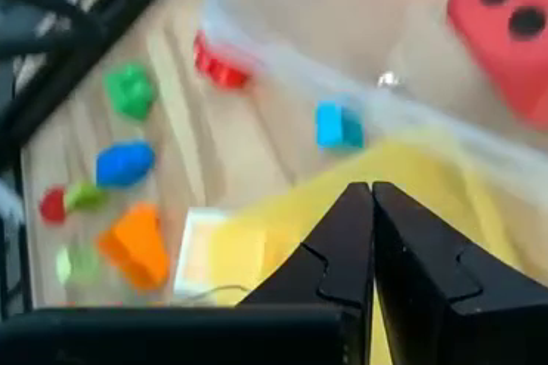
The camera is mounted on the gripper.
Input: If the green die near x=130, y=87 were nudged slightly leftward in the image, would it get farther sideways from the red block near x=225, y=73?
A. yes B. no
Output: A. yes
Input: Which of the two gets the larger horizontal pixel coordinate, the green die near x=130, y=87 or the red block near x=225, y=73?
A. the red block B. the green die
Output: A. the red block
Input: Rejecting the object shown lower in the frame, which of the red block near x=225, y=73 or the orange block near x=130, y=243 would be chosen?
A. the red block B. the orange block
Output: A. the red block
